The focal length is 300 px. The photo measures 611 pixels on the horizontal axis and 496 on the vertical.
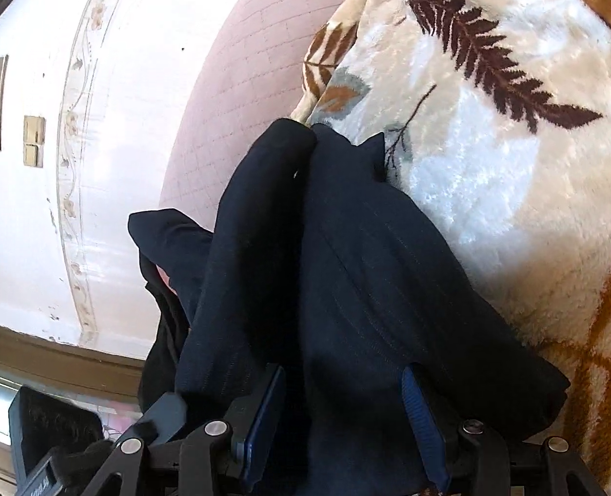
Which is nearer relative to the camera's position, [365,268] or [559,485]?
[559,485]

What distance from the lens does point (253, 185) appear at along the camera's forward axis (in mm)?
174

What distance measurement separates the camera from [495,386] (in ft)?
0.257

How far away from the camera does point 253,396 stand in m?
0.092

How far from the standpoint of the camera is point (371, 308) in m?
0.122

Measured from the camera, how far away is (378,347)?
11.5cm

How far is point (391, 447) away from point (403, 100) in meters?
0.226

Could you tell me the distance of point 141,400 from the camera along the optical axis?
2.535 ft

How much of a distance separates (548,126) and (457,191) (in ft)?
0.198

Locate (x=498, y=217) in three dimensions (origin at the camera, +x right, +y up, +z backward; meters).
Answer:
(0.083, 0.016, -0.111)

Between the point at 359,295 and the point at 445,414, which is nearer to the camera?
the point at 445,414

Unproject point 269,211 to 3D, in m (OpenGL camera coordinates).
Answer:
(-0.020, 0.021, -0.170)

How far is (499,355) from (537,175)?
0.077 metres

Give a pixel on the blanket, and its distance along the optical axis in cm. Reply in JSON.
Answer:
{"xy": [555, 202], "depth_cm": 8.6}

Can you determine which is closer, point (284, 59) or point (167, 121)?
point (284, 59)

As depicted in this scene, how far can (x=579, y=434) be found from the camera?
0.168 ft

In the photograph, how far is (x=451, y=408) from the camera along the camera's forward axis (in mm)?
74

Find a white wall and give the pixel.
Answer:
[19, 178]
